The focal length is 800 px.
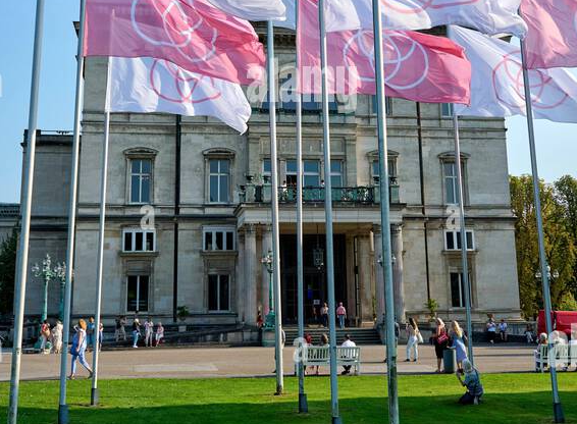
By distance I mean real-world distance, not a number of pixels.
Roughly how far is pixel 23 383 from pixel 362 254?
99.7 feet

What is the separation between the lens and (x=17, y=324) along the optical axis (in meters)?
12.2

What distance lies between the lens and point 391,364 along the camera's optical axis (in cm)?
1018

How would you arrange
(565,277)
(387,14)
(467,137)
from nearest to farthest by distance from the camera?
(387,14)
(467,137)
(565,277)

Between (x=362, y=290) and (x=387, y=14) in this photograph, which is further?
(x=362, y=290)

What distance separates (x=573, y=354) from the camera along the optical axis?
2893 centimetres

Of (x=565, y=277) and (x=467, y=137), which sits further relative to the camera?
(x=565, y=277)

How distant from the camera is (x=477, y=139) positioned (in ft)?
183

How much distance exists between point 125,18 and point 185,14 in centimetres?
141

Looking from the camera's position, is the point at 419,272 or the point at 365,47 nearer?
the point at 365,47

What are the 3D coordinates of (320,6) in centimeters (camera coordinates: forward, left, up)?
(1500, -62, 394)

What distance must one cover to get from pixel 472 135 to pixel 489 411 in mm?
40097

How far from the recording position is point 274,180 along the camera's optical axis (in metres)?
19.4

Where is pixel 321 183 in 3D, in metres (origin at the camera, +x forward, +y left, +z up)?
(53.45, -2.23, 1.94)

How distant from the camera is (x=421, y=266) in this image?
53.7m

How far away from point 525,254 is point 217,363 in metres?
53.1

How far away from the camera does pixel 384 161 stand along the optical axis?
1095 cm

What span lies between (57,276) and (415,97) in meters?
44.2

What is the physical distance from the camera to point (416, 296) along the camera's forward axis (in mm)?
53293

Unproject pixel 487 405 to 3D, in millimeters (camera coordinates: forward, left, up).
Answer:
(18717, -4567, -4375)

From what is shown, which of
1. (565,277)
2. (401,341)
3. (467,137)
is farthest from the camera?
(565,277)

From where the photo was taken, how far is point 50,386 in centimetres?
2254

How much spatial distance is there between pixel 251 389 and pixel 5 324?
1689 inches
